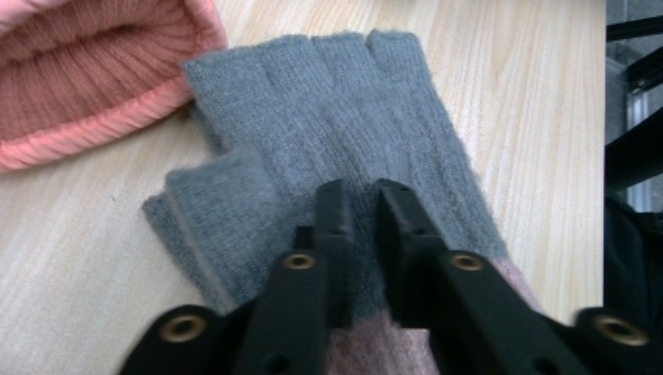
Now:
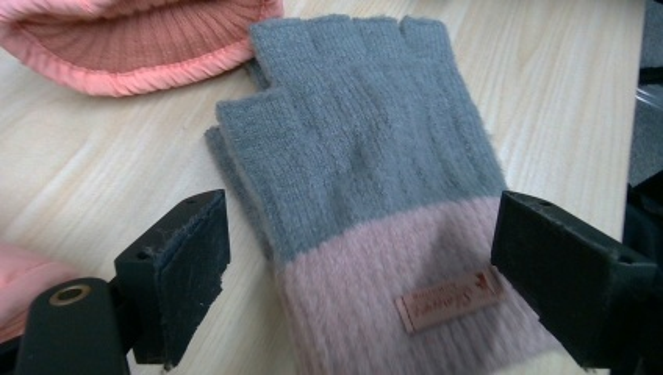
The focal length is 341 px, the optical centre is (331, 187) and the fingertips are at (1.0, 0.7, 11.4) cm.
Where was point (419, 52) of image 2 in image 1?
[393, 75]
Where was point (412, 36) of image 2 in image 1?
[382, 56]
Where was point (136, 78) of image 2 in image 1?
[32, 146]
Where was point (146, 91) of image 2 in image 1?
[49, 160]
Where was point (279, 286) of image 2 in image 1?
out of view
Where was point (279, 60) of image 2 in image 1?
[229, 107]
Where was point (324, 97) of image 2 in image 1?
[292, 153]
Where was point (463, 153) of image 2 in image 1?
[448, 208]
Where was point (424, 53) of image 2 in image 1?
[399, 77]
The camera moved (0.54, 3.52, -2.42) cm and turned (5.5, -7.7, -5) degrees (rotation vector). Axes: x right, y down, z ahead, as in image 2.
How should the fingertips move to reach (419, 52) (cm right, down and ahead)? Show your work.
Same point in image 1: (393, 75)
Lens distortion: small
With the camera's turn undone = (393, 75) rotated by (-5.5, 7.7, 5) degrees = (448, 115)
Parallax in y = 115 - 52 = 63 px
Pixels from centre = 115 - 187 = -72 px
Depth = (focal length * move down - pixels from centre * move ahead) / parallax = (341 * 3.52 - (-72) * (-2.42)) / 63 = (1200.32 - 174.24) / 63 = 1026.08 / 63 = 16.3 cm
Right of the camera = (x - centre x) * depth / focal length = (419 - 331) * 16.3 / 341 = 4.2 cm
Down from the camera = (y - centre y) * depth / focal length = (52 - 187) * 16.3 / 341 = -6.5 cm
Offset = (right, down, depth) - fingertips = (4.2, -6.5, 16.3) - (1.0, 0.7, 11.4) = (3.2, -7.2, 4.9) cm
Would the fingertips close on that exact spot? no
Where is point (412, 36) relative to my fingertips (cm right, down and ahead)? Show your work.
Same point in image 1: (382, 56)
Lens distortion: small
With the camera's turn undone = (382, 56) rotated by (-5.5, 7.7, 5) degrees = (438, 96)
Parallax in y = 96 - 36 = 60 px
Pixels from centre = 96 - 187 = -91 px
Depth = (focal length * move down - pixels from centre * move ahead) / parallax = (341 * 3.52 - (-91) * (-2.42)) / 60 = (1200.32 - 220.22) / 60 = 980.1 / 60 = 16.3 cm
Right of the camera = (x - centre x) * depth / focal length = (412 - 331) * 16.3 / 341 = 3.9 cm
Down from the camera = (y - centre y) * depth / focal length = (36 - 187) * 16.3 / 341 = -7.2 cm
Offset = (right, down, depth) - fingertips = (3.9, -7.2, 16.3) - (1.0, 0.7, 11.4) = (2.9, -7.9, 4.9) cm
Would the fingertips close on that exact spot? no
